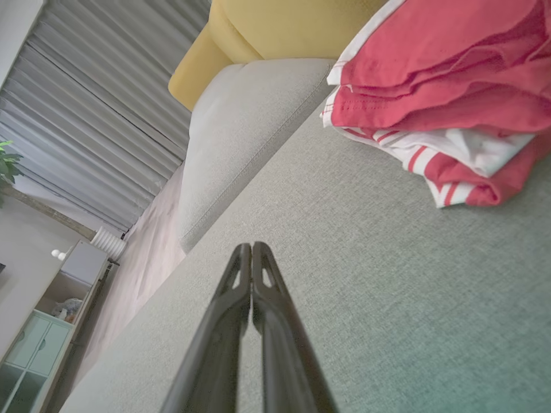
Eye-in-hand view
Question: In the actual world, the spot at (500,376) is how far from the spot at (443,199) in millimetres?
Answer: 87 mm

Question: In the actual world, the spot at (365,55) is how far from the spot at (209,85) in millimetres?
Answer: 2464 mm

Question: In the actual world, the spot at (31,317) is how far from the spot at (31,331) in millimetres?
Answer: 113 mm

Question: Distance of the spot at (443,199) from the lens in millimetres?
Answer: 161 mm

Question: Tell me the distance from the camera to the spot at (365,55). Use millimetres.
Answer: 208 mm

Question: depth from camera for the spot at (31,317)
Use millimetres.
Answer: 1806 mm

